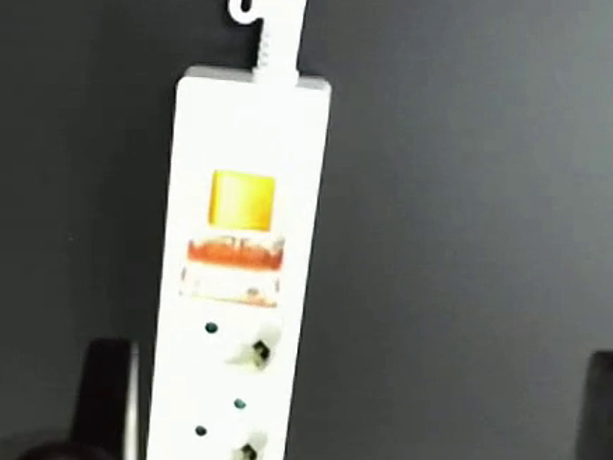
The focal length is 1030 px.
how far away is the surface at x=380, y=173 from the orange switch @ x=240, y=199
Somewhere around 0.058 meters.

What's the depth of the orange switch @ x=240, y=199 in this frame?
Depth: 0.351 meters.

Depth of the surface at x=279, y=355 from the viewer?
0.369 meters or so.

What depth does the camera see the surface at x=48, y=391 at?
About 0.409 meters from the camera.

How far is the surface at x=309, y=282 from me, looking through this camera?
Roughly 0.392 meters from the viewpoint.

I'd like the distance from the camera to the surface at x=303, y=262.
Around 0.355 meters.

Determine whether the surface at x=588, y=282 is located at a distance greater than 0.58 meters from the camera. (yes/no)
No.

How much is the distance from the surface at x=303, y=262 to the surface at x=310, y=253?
My estimate is 0.033 meters.

